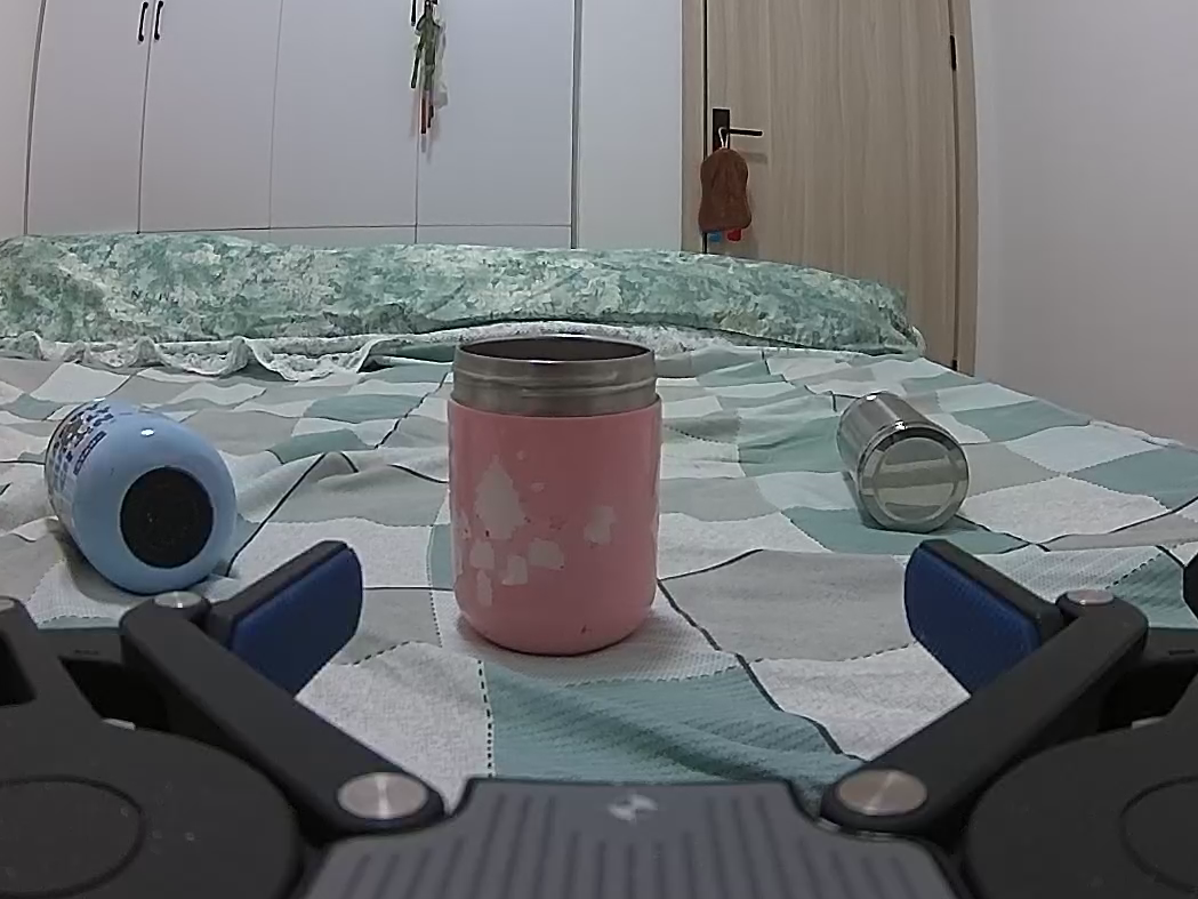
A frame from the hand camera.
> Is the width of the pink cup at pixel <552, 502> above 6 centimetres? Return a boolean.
True
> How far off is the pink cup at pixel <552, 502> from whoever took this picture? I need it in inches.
Roughly 11.5 inches.
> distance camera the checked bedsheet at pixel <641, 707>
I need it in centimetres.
Roughly 24.2 centimetres.
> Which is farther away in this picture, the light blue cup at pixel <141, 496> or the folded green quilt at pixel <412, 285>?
The folded green quilt.
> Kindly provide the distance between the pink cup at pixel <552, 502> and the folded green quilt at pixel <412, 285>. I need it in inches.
Roughly 37.2 inches.
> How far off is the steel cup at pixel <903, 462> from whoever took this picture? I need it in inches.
Roughly 17.6 inches.
